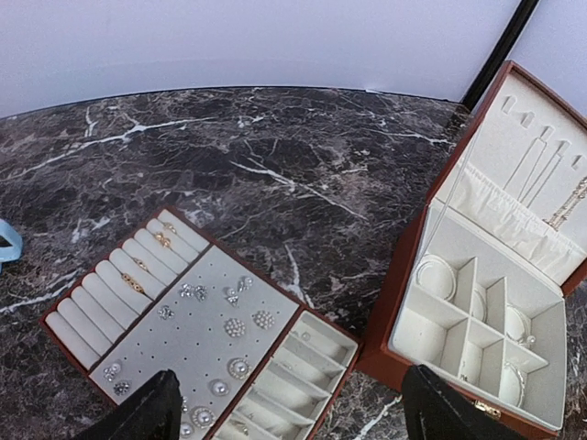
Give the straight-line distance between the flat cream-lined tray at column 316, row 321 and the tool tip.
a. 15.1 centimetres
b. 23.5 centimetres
a
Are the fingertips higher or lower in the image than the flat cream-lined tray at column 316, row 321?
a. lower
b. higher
a
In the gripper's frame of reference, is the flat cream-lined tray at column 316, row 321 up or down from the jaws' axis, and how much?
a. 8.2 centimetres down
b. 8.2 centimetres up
a
